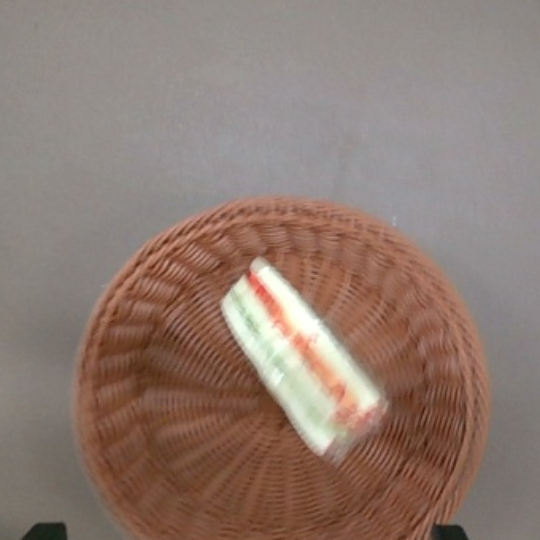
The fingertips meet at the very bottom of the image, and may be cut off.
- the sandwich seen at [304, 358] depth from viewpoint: 38.0cm.
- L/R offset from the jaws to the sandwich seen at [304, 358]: Right by 1.6cm.
